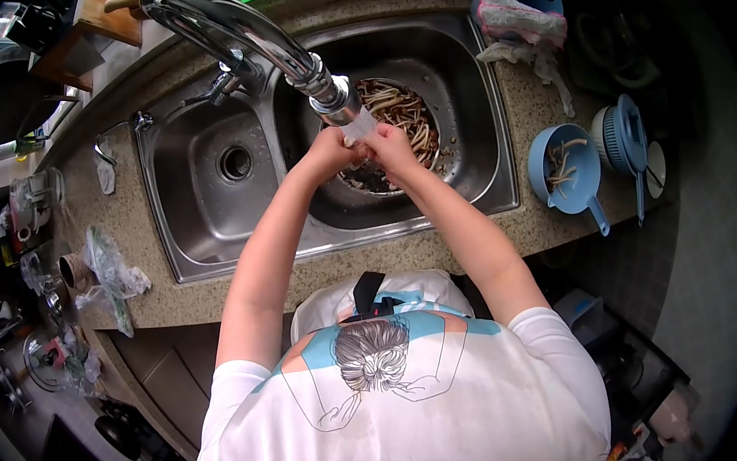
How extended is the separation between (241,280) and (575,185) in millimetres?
623

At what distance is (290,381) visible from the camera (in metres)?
0.192

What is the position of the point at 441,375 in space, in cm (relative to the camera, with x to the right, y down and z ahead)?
(5.9, 11.5, 19.1)

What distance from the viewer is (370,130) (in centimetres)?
43.0

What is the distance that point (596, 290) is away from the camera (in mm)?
995

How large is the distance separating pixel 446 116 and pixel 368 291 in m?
0.491

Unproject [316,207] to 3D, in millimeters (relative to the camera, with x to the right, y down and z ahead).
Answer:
(-123, -55, 646)

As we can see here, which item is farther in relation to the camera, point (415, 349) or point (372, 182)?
point (372, 182)

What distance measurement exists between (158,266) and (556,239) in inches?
35.95

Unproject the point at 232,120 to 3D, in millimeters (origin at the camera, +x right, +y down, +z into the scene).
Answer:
(-337, -277, 586)

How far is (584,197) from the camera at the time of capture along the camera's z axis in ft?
1.395

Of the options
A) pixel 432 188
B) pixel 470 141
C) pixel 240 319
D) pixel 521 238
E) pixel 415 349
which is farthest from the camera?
pixel 470 141

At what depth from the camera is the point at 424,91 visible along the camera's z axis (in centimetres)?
62.6

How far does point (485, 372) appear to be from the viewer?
18.5 centimetres

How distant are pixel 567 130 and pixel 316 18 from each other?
522mm

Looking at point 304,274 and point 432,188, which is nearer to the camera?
point 432,188

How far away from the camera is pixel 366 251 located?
50.0 cm

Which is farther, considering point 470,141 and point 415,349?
point 470,141

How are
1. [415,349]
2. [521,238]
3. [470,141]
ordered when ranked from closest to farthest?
1. [415,349]
2. [521,238]
3. [470,141]

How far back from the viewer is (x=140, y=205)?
1.500 feet

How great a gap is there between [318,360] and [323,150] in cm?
27.9

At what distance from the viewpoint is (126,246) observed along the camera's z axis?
1.591 feet

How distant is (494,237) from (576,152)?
321 mm
